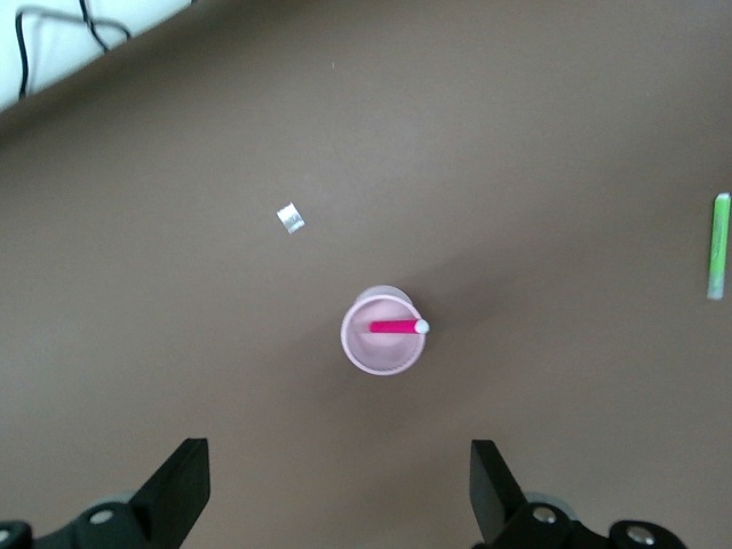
Distance from the claw tips to the pink marker seen at (418, 325) is estimated at 0.307 m.
